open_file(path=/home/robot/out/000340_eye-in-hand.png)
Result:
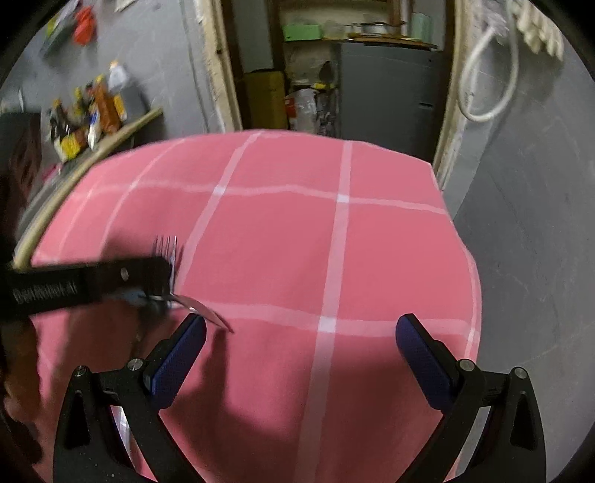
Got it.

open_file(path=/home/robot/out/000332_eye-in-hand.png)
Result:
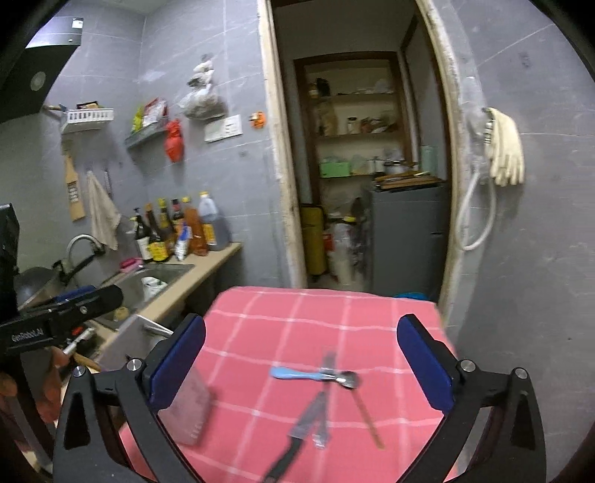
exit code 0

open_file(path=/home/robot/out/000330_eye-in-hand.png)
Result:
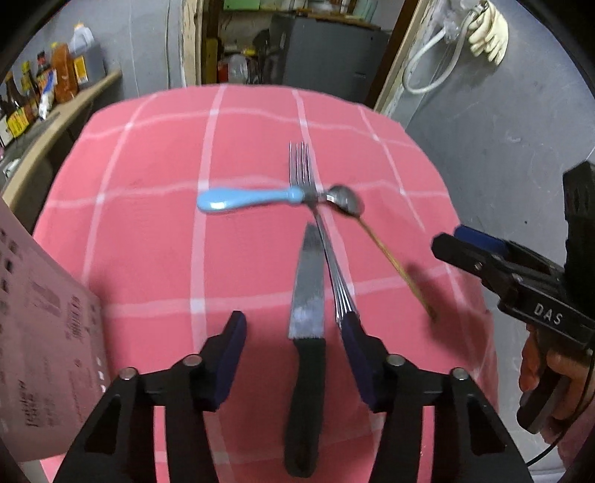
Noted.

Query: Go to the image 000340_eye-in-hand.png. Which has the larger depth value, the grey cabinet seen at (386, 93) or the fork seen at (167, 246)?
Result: grey cabinet
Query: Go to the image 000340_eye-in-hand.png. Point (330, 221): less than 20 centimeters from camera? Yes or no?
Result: yes
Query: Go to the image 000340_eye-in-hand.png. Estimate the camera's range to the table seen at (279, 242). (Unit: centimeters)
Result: 15.3
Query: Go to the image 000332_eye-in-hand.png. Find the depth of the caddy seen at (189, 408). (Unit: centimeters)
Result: 23.3
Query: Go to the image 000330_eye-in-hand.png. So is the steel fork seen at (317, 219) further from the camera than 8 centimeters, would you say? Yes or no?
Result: yes
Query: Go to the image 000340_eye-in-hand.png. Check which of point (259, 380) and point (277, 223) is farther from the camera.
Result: point (277, 223)
